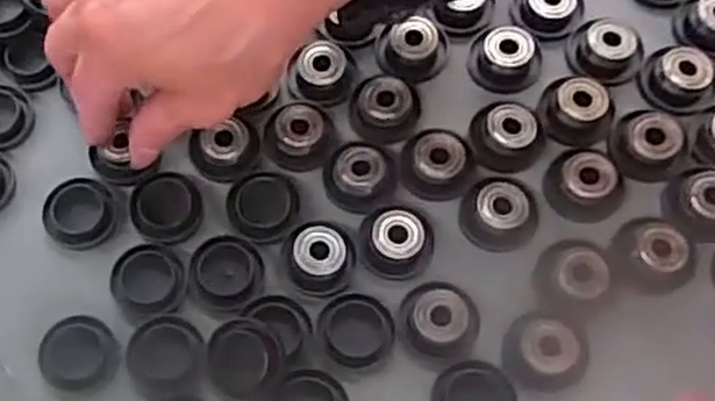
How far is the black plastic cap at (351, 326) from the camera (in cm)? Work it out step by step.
Edges: (317, 329), (395, 329)
Real size ~ 3.2 cm
Size in pixels = 395 - 317 = 78 px
Focal length ~ 820 px
Distance from the camera = focal length * real size / size in pixels = 820 * 3.2 / 78 = 33.6 cm
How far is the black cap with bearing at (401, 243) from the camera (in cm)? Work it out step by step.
Edges: (397, 207), (397, 280)
Real size ~ 3.1 cm
Size in pixels = 280 - 207 = 73 px
Distance from the camera = focal length * real size / size in pixels = 820 * 3.1 / 73 = 34.8 cm
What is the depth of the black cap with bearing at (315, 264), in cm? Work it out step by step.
Edges: (318, 222), (318, 297)
Real size ~ 3.2 cm
Size in pixels = 297 - 222 = 75 px
Distance from the camera = focal length * real size / size in pixels = 820 * 3.2 / 75 = 35.0 cm
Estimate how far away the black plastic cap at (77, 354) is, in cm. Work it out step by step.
Edges: (37, 354), (118, 354)
Real size ~ 3.4 cm
Size in pixels = 118 - 37 = 81 px
Distance from the camera = focal length * real size / size in pixels = 820 * 3.4 / 81 = 34.4 cm
